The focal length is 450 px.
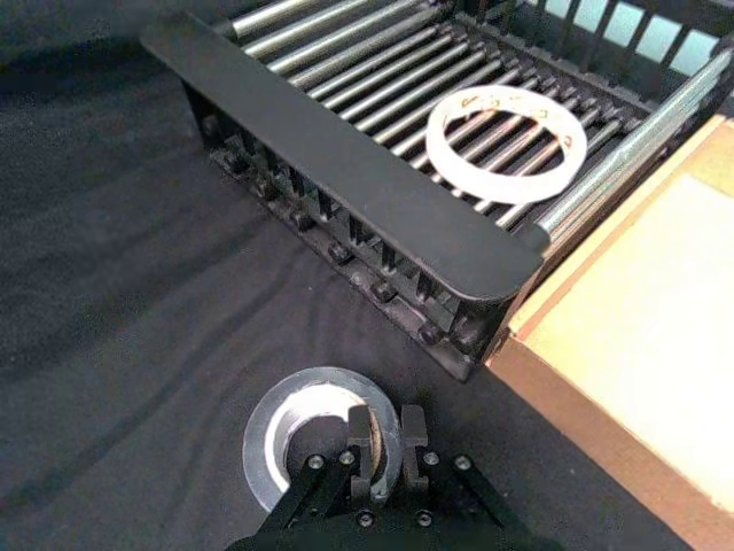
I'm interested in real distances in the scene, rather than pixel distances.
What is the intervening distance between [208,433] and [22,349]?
0.350 ft

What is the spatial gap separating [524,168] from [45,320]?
274mm

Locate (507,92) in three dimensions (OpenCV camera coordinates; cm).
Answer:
(8.9, -12.3, 29.1)

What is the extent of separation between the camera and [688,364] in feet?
0.698

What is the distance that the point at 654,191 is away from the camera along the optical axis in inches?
9.14

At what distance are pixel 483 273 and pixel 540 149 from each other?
0.177 meters

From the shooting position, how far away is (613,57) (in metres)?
0.302

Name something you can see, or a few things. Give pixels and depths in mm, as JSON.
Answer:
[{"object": "black box", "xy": [344, 149], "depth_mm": 169}, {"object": "silver tape", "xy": [302, 435], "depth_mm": 193}]

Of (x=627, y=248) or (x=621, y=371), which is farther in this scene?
(x=627, y=248)

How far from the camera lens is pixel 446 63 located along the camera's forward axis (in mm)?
339

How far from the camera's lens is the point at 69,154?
0.972 ft

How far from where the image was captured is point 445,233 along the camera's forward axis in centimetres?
14.6

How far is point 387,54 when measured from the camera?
0.336 meters

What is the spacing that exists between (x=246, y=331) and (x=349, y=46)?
217 mm

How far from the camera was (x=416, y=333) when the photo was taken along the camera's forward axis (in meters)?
0.217

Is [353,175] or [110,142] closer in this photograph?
[353,175]

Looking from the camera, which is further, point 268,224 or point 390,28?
point 390,28

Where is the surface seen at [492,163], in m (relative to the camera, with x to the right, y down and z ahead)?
(0.073, -0.071, 0.270)
